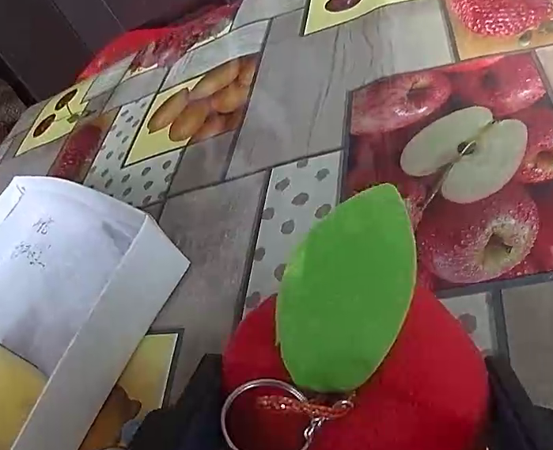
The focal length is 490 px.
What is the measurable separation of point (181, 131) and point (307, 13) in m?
0.160

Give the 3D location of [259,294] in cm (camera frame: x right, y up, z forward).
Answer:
(-0.9, -3.4, 24.0)

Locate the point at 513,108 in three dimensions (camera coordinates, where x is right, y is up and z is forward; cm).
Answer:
(12.5, 6.3, 23.3)

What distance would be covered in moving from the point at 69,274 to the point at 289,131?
0.187 m

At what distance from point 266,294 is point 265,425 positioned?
0.141 meters

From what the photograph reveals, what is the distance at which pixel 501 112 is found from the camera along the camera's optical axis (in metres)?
0.236

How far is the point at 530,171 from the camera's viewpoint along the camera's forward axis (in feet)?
0.670

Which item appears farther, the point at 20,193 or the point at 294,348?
the point at 20,193

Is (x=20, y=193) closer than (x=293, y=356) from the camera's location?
No

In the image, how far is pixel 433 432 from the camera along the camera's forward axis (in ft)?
0.299

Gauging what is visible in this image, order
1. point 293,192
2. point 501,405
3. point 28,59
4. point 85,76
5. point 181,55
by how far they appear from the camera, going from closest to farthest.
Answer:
point 501,405
point 293,192
point 181,55
point 28,59
point 85,76

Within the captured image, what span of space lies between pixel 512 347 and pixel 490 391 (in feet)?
0.246

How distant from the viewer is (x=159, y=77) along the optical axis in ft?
1.598

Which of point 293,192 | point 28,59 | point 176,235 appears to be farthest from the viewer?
point 28,59

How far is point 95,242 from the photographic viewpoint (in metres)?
0.338

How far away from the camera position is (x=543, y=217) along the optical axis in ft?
0.615

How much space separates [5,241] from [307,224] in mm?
318

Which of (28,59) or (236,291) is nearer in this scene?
(236,291)

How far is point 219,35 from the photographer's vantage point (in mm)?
471

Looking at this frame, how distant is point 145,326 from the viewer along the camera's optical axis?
0.258 metres

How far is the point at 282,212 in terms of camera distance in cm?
26.8

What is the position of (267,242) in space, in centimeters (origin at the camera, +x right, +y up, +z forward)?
(-0.5, -0.9, 26.0)

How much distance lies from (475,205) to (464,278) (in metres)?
0.038
